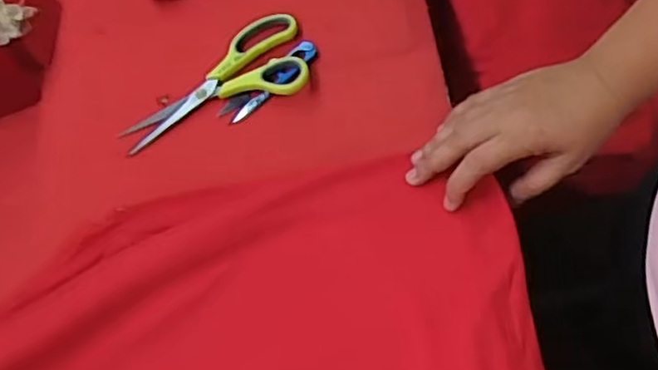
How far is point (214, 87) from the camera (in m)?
0.597
